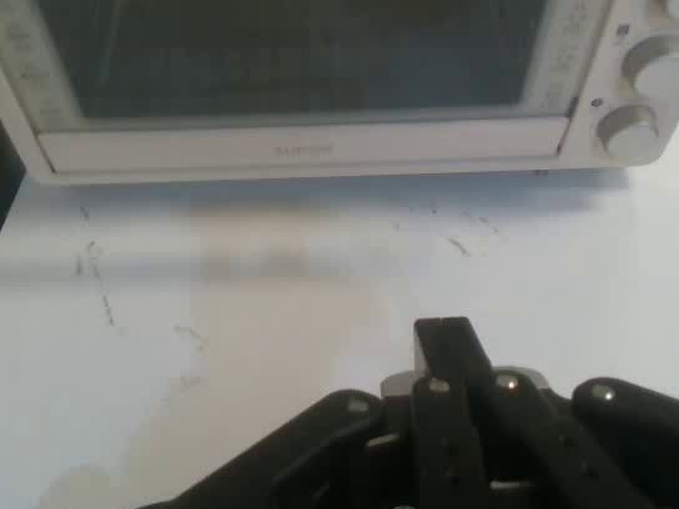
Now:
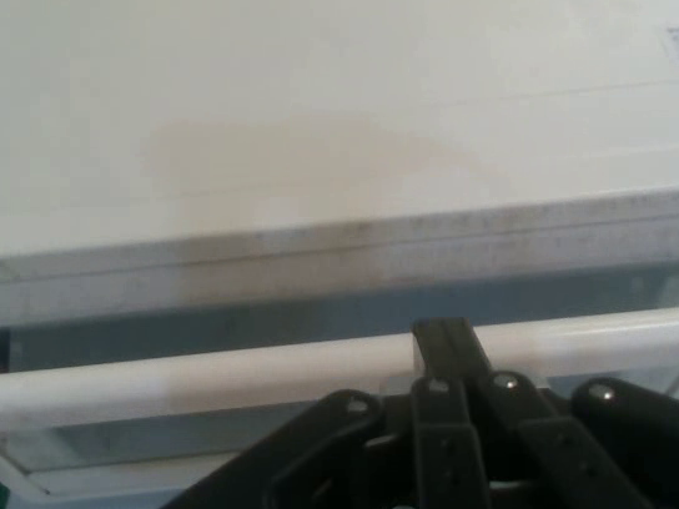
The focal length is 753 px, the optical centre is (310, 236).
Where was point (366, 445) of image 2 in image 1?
moved
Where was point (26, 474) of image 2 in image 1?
[36, 135]
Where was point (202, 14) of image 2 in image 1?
out of view
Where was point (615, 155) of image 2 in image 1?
out of view
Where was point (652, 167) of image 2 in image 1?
out of view
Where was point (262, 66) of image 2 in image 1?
out of view
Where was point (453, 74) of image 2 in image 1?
out of view
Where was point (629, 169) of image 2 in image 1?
out of view
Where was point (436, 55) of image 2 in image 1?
out of view
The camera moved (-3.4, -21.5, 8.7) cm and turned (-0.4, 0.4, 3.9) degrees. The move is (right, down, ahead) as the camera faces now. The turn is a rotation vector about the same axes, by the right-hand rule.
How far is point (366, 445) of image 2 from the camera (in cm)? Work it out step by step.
Match in image 1: it moved, so can't triangulate
Depth ≈ 13.0 cm
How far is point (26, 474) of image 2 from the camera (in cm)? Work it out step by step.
Match in image 1: (36, 135)
Lens distortion: small
With the camera's turn undone = (36, 135) rotated by (0.4, -0.4, -3.9) degrees = (23, 149)
Parallax in y = 149 - 474 = -325 px
Pixels from centre = 149 - 236 = -87 px
Depth = (focal length * move down - pixels from centre * move ahead) / parallax = (753 * (-21.5) - (-87) * 8.7) / (-325) = (-16189.5 - (-756.9)) / (-325) = -15432.6 / (-325) = 47.5 cm
